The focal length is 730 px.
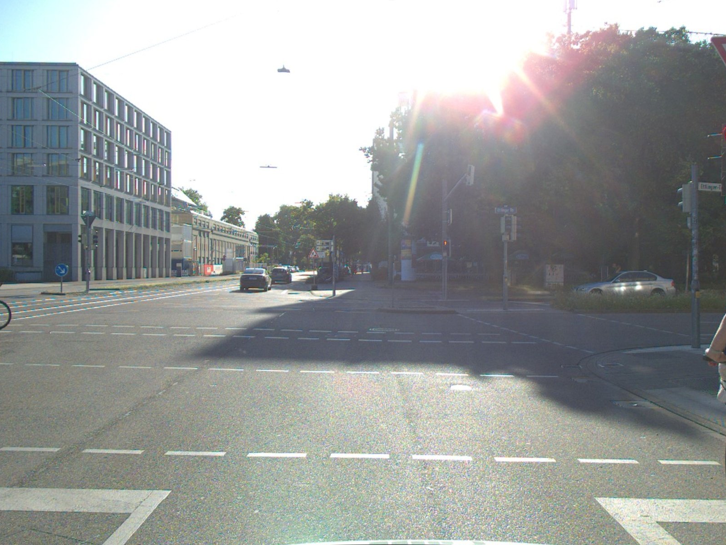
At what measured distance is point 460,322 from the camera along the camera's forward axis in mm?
20774

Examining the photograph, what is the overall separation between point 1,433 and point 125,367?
14.7 ft

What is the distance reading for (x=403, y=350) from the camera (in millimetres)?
14392

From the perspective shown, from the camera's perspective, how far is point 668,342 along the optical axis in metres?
16.2

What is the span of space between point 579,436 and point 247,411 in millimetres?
3512

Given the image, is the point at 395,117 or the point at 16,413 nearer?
the point at 16,413

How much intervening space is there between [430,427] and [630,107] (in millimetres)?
39297

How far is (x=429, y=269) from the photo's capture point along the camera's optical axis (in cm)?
7736

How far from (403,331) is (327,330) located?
75.7 inches

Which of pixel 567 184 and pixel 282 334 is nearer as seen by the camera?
pixel 282 334

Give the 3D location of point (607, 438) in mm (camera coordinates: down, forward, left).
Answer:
(1530, 7016, -2366)

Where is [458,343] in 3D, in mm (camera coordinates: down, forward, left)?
(1467, 15790, -2073)

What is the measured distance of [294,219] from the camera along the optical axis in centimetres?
7908

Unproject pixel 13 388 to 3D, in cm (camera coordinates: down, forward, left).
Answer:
(137, 924, 433)

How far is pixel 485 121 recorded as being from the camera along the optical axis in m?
44.3

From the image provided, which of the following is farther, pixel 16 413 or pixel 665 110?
pixel 665 110

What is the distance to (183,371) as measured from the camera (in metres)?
11.0

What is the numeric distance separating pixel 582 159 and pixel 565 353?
1159 inches

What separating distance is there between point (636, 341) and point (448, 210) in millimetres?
24484

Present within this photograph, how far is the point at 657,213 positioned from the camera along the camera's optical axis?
42.3 metres

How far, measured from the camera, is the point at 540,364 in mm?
12604

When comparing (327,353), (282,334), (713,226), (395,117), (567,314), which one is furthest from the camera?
(395,117)

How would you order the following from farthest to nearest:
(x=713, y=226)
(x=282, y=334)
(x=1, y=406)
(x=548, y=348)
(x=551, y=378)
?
(x=713, y=226) > (x=282, y=334) > (x=548, y=348) > (x=551, y=378) > (x=1, y=406)
